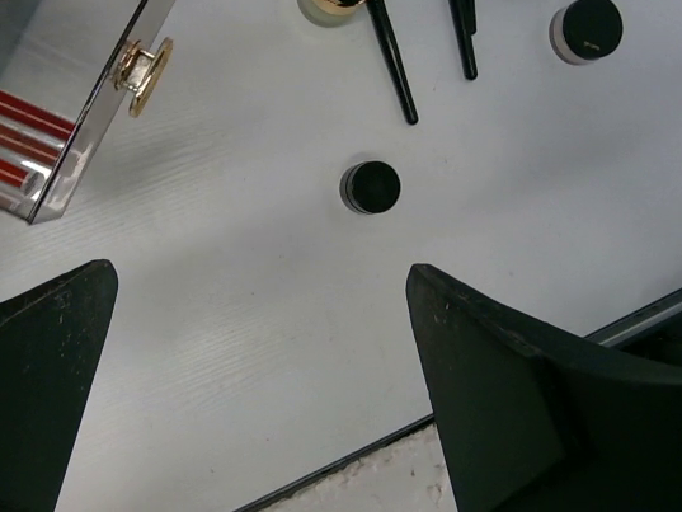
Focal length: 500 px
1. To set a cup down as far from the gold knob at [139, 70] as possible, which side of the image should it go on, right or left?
Right
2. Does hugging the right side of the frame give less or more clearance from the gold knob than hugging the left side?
More
